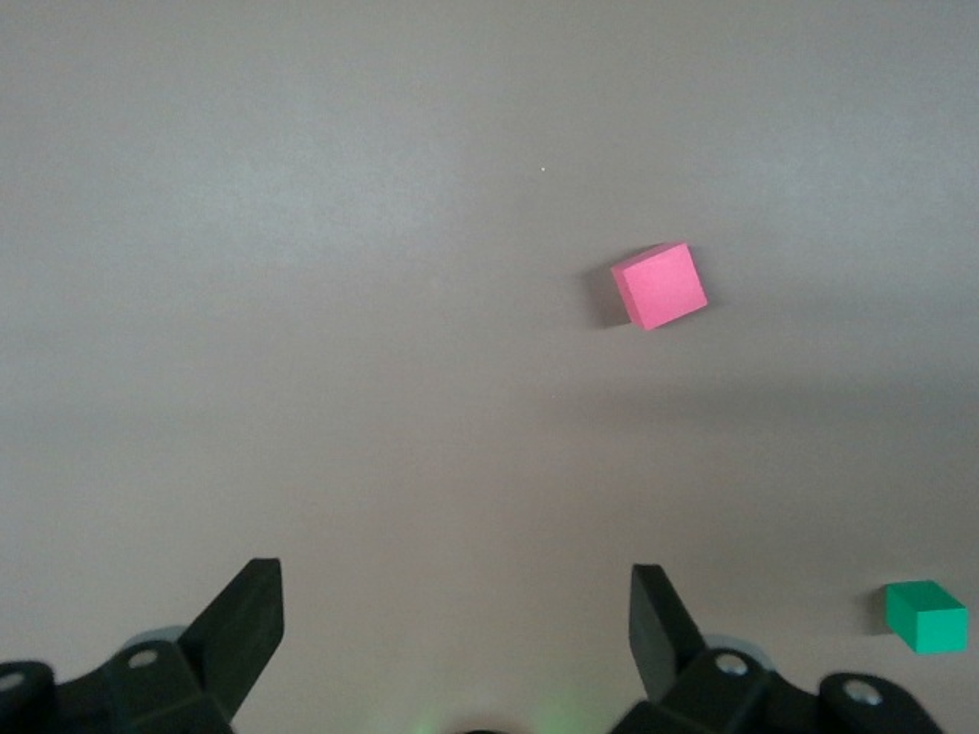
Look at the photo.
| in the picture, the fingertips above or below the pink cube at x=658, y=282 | below |
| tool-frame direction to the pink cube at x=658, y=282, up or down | up |
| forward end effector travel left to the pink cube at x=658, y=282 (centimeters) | 36.7 |
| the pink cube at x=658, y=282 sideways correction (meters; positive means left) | -0.154 |
